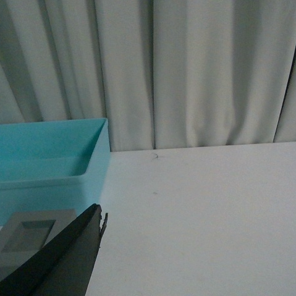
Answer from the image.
The alignment correction needed for the square-recess cube at <25, 237> in the end effector's frame is 21.0 cm left and 20.3 cm down.
Looking down the gripper's axis, the fingertips are behind the square-recess cube at <25, 237> by 15.6 cm.
